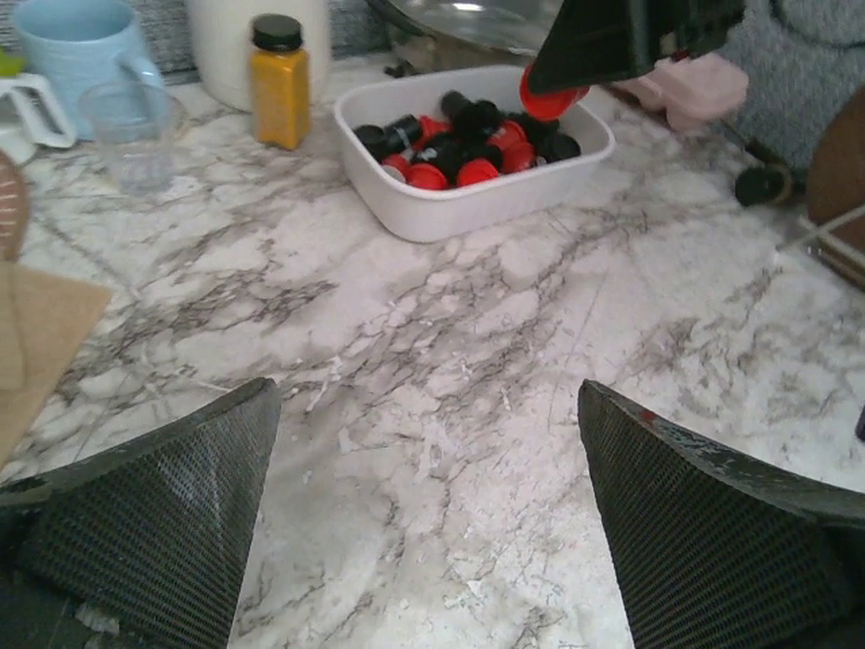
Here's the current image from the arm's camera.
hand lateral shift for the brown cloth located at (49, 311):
left 24 cm
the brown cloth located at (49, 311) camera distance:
34 cm
